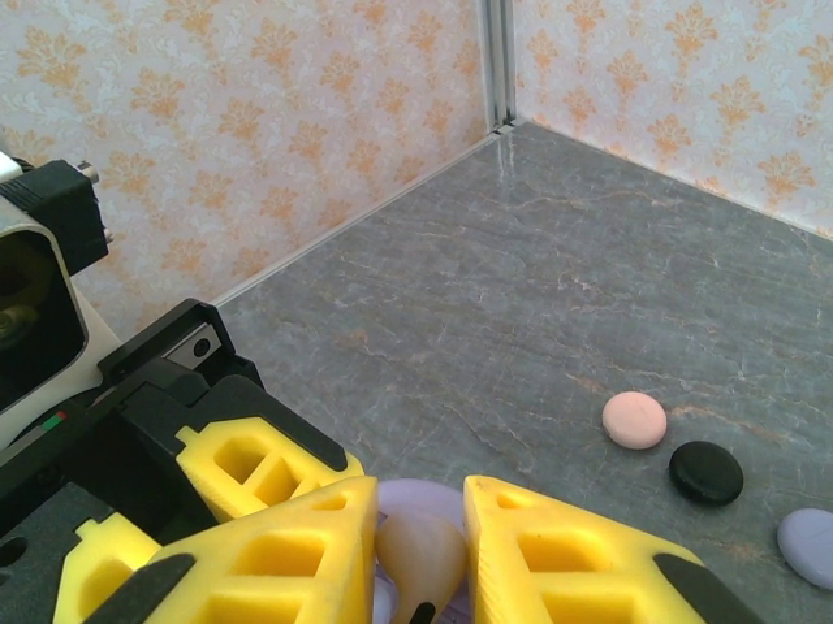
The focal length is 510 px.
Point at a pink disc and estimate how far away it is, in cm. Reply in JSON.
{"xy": [634, 421], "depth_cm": 41.1}
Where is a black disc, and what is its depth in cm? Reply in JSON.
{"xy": [707, 475], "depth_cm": 37.2}
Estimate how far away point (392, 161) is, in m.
0.78
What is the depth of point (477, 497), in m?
0.08
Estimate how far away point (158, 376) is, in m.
0.13
